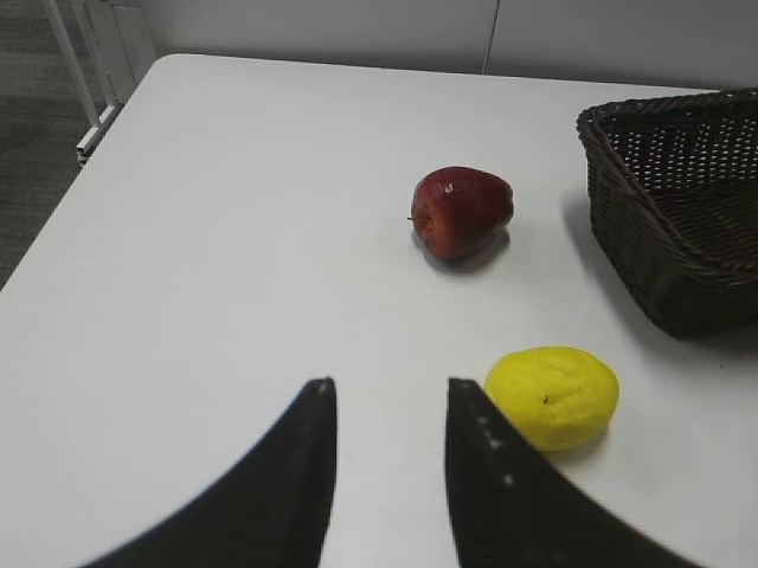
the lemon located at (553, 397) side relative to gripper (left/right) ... right
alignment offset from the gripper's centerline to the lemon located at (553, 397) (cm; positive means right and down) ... [9.5, 11.2]
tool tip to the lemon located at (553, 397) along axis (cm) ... 18.3
